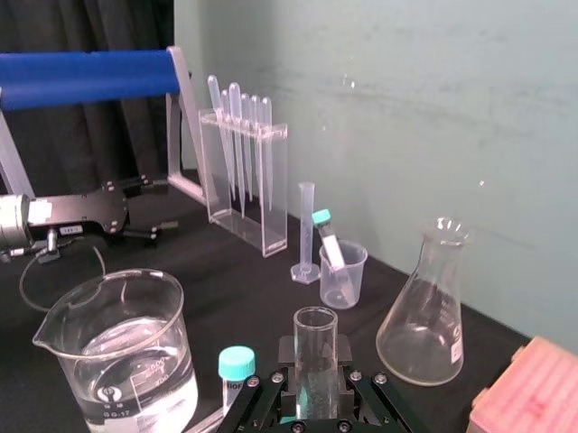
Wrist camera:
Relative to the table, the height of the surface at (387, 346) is 2.6 centimeters.
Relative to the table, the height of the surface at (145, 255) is 0.0 centimeters.
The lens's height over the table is 30.0 centimeters.
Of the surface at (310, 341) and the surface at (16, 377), the surface at (310, 341) is higher.
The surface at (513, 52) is 27.1 centimeters above the table.
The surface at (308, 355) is 19.8 centimeters above the table.
